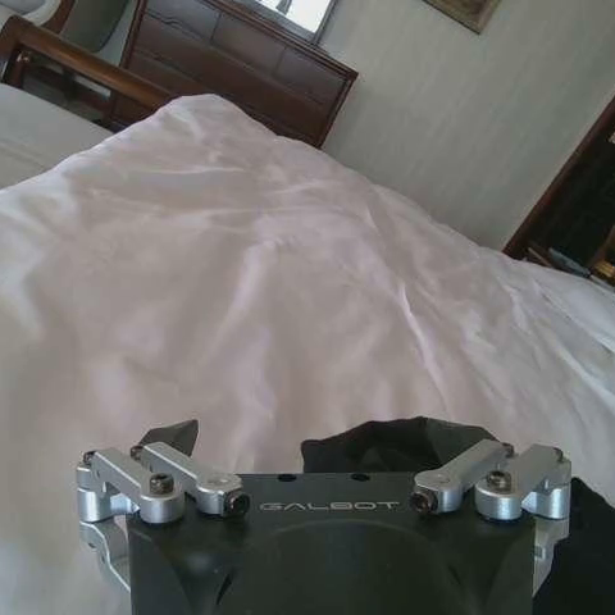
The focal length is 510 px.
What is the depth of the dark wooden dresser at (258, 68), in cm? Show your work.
Physical size: about 110.7 cm
Edges: (132, 23), (344, 99)
Size in the image = sqrt((344 - 132)^2 + (99 - 23)^2) = 225 px
Distance = focal length * physical size / size in the image = 510 * 110.7 / 225 = 250.9 cm
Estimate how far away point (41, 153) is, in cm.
95.7
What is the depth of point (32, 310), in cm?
29.4
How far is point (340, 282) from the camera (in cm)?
59.0
